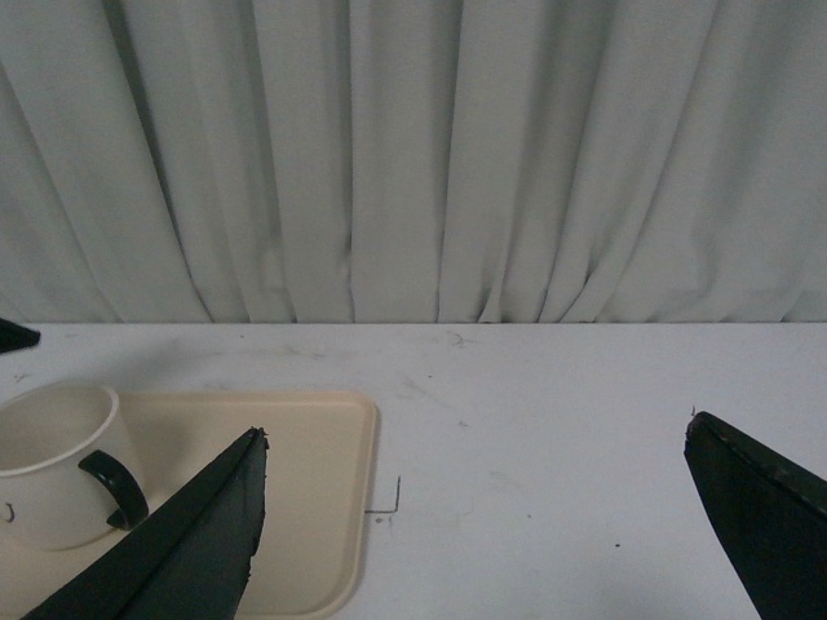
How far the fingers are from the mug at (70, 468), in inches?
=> 13.3
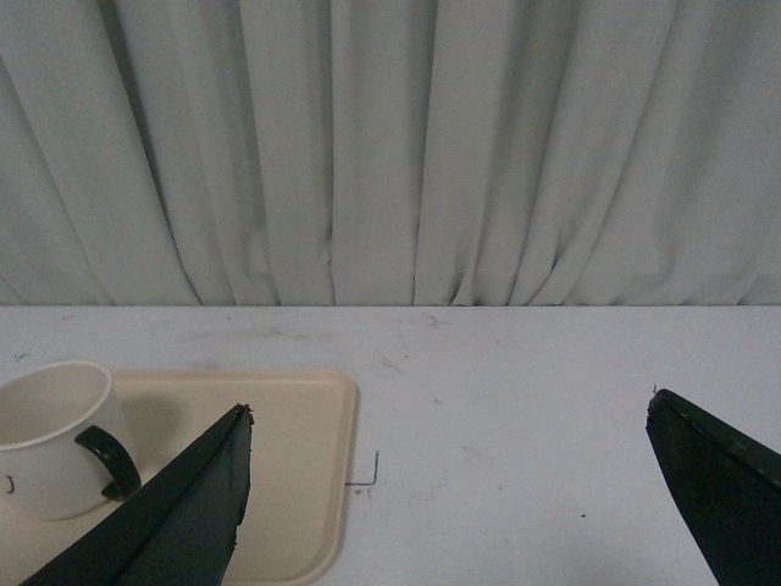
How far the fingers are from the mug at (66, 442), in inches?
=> 13.3
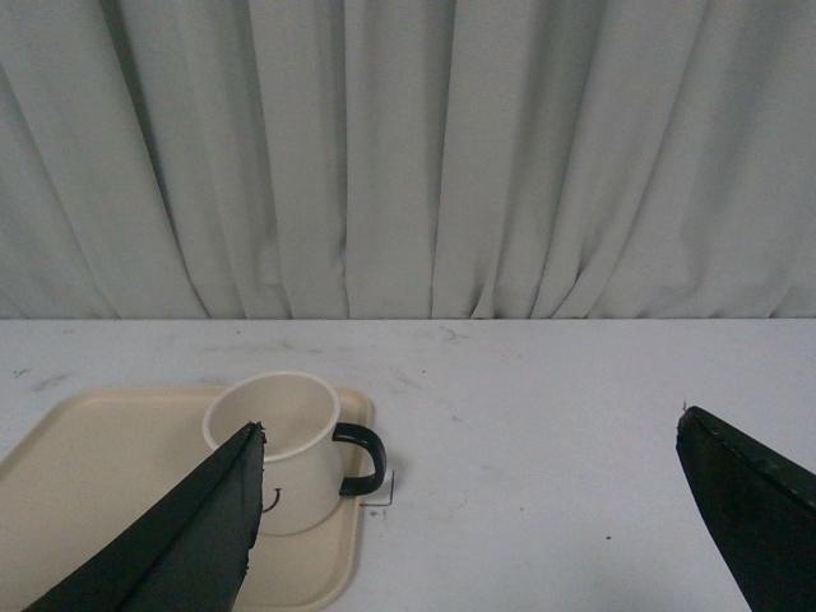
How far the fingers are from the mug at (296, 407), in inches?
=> 13.2
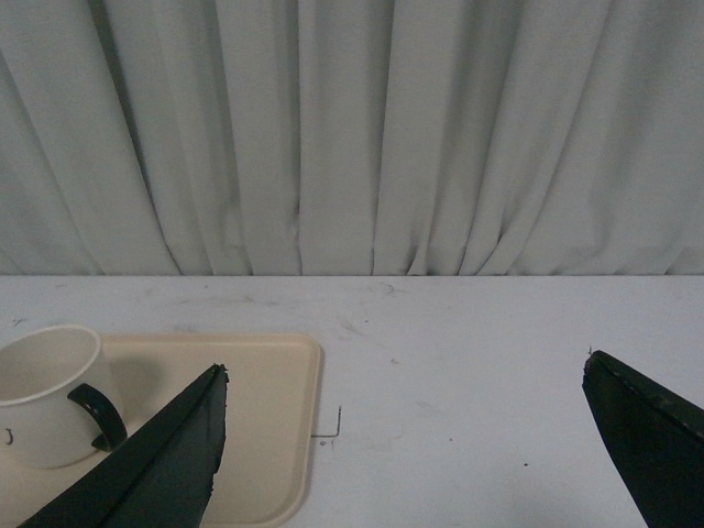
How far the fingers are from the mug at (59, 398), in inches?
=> 13.3
